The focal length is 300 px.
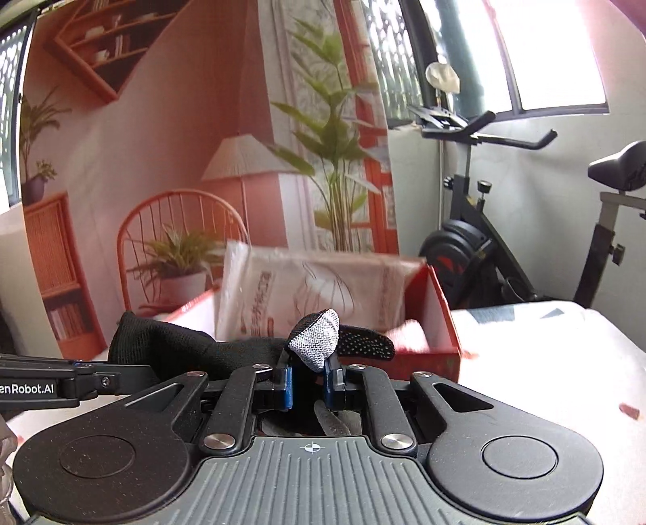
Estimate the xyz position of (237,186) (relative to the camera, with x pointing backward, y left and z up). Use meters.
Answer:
(-0.822, 0.203, 0.274)

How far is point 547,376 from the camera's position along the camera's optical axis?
0.941 ft

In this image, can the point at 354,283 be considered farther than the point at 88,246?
No

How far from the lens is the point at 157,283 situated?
0.822 m

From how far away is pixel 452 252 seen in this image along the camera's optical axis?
3.503ft

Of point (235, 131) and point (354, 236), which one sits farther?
point (354, 236)

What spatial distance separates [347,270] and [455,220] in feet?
2.748

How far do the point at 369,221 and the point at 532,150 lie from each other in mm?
735

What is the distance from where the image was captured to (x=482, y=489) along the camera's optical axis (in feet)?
0.126

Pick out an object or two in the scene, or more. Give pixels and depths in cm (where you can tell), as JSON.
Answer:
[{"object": "printed backdrop", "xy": [169, 133], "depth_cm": 72.3}, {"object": "cream lamp", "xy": [246, 158], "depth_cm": 80.6}, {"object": "bright window", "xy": [556, 53]}, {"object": "tall leafy plant", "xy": [334, 161], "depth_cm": 87.9}, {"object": "black exercise bike", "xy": [477, 242], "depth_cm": 94.1}]

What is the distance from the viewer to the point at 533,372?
1.002ft

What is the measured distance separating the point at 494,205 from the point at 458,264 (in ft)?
1.212

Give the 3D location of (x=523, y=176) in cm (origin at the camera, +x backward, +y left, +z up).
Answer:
(-91.8, -85.3, 42.0)

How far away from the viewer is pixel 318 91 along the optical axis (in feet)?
2.649

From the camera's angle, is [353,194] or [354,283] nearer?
[354,283]

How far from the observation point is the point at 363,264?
0.403 m

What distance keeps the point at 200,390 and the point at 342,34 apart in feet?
3.691

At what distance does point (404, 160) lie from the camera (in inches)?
50.75
